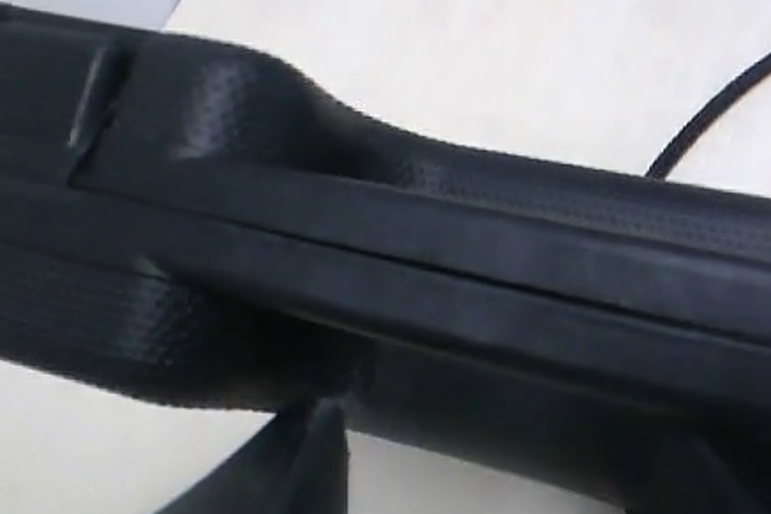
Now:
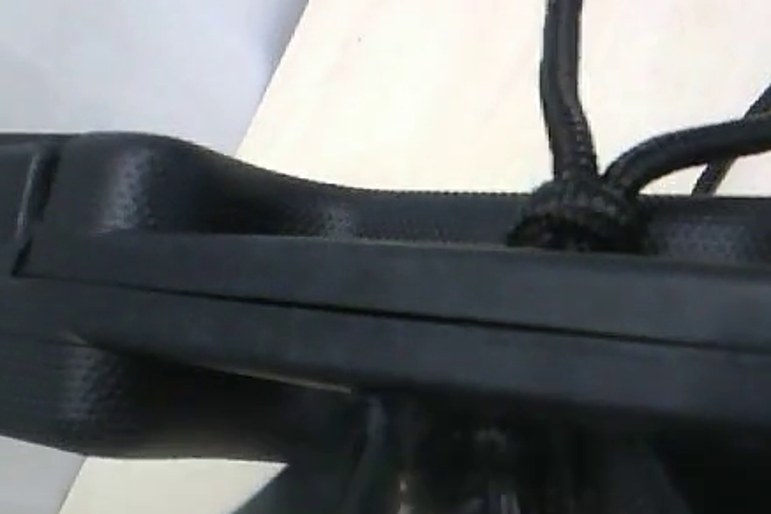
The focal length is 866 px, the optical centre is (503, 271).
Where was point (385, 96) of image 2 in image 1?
[324, 33]
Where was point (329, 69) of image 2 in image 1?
out of view
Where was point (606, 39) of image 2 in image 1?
[572, 14]
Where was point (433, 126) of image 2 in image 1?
[378, 74]
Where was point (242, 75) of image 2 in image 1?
out of view
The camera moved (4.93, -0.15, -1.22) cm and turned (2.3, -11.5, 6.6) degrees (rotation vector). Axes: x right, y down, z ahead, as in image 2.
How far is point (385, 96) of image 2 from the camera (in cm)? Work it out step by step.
Match in image 1: (324, 33)
Lens distortion: small
With the camera's turn undone = (324, 33) rotated by (-2.3, 11.5, -6.6) degrees = (478, 87)
Shift in x = 478 - 385 = 93 px
Pixels from centre = 478 - 503 = -25 px
Depth = (focal length · move right - pixels from centre · move ahead) / shift = (866 · 4.93 - (-25) · (-1.22)) / 93 = (4269.38 - 30.5) / 93 = 4238.88 / 93 = 45.6 cm
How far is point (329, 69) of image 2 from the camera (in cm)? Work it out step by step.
Match in image 1: out of view, so can't triangulate
Depth ≈ 48.5 cm
